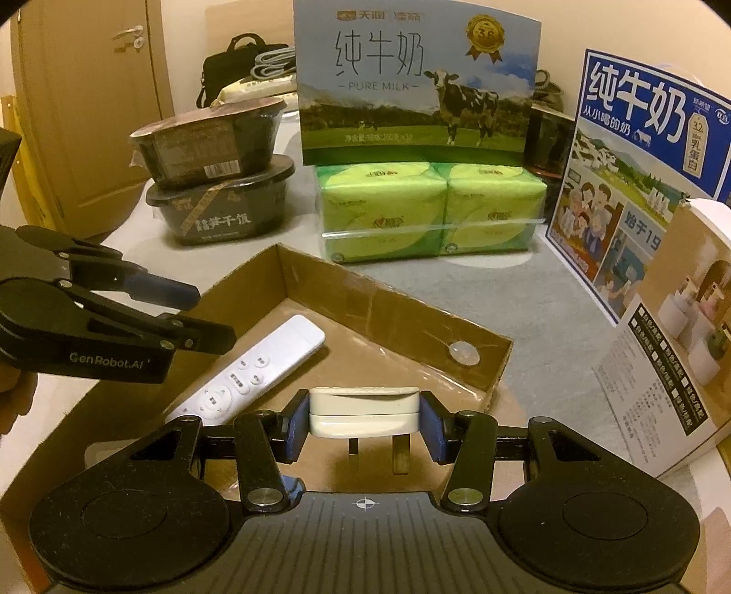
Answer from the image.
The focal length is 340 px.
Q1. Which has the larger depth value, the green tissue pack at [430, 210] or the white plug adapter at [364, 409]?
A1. I think the green tissue pack.

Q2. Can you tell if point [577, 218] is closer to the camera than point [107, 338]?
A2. no

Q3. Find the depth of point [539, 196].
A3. 34.5 centimetres or so.

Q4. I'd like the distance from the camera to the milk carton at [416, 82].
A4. Estimated at 29.5 centimetres.

